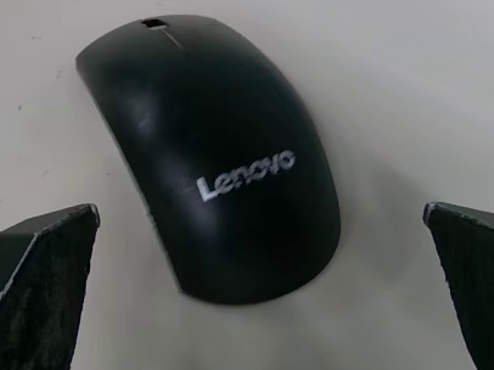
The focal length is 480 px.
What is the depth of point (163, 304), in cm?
12.7
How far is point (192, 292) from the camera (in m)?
0.125
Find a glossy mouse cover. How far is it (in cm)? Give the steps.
Pixel: (214, 134)
Edge pixels: (140, 190), (305, 112)
Size in pixels = sqrt((305 - 140)^2 + (190 - 112)^2) = 183 px
True size ≈ 5.3 cm
Distance = focal length * true size / size in pixels = 480 * 5.3 / 183 = 13.9 cm
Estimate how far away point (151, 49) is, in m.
0.149
